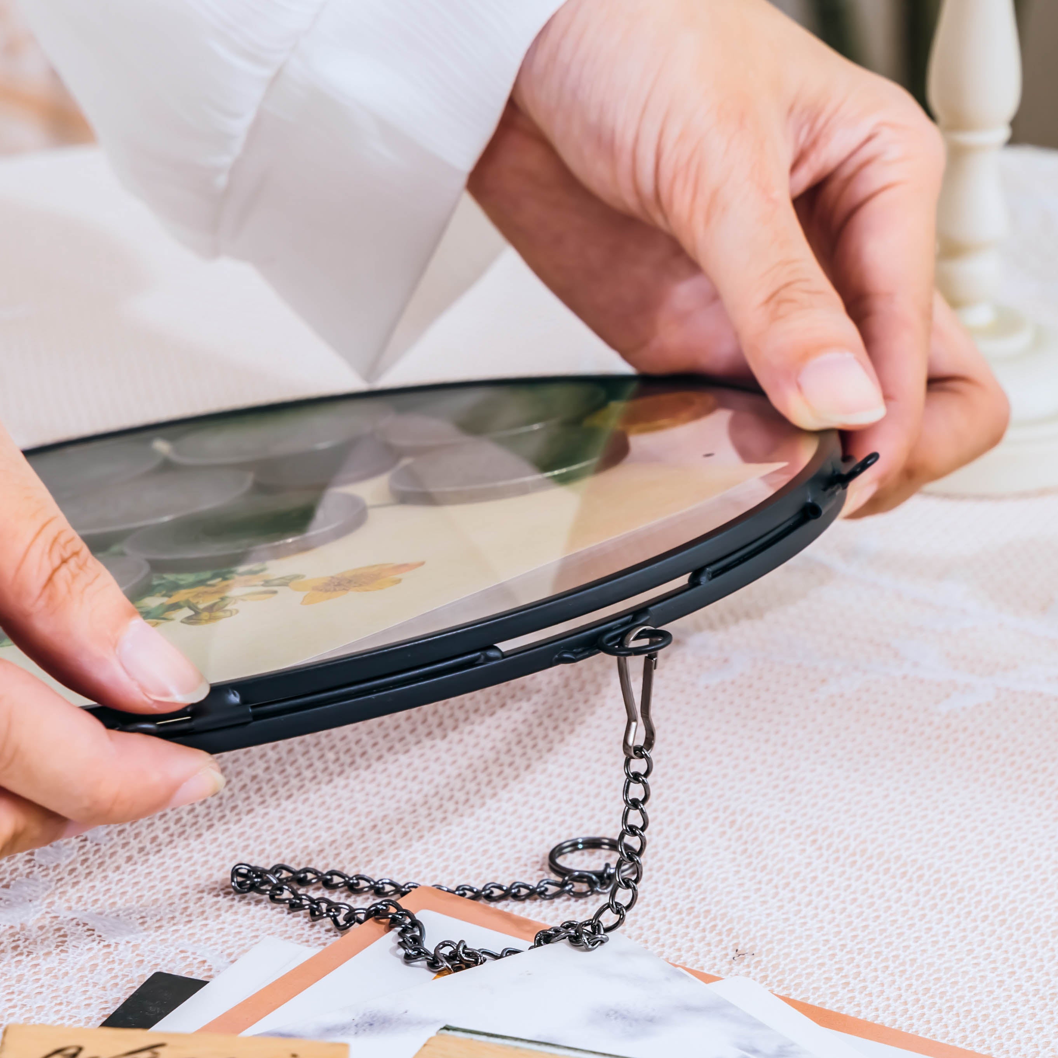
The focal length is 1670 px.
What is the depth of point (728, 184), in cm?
45.2
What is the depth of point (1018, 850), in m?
0.357
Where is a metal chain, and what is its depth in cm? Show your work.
Position in the image: (495, 892)
Edges: (289, 911), (647, 790)
Size in the image = √((647 − 289)² + (911 − 790)²) = 378 px
Physical size ≈ 7.7 cm
Distance = focal length × physical size / size in the image = 1670 × 7.7 / 378 = 34.0 cm
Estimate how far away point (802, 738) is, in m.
0.402
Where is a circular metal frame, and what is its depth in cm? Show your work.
Position in the image: (488, 636)
Edges: (107, 725), (862, 464)
Size in the image = √((862 − 107)² + (725 − 464)²) = 799 px
Physical size ≈ 15.0 cm
Distance = focal length × physical size / size in the image = 1670 × 15.0 / 799 = 31.4 cm
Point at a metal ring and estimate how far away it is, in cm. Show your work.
Position in the image: (635, 649)
Edges: (599, 647), (671, 639)
Size in the image = √((671 − 599)² + (647 − 639)²) = 72 px
Physical size ≈ 1.4 cm
Distance = focal length × physical size / size in the image = 1670 × 1.4 / 72 = 32.5 cm
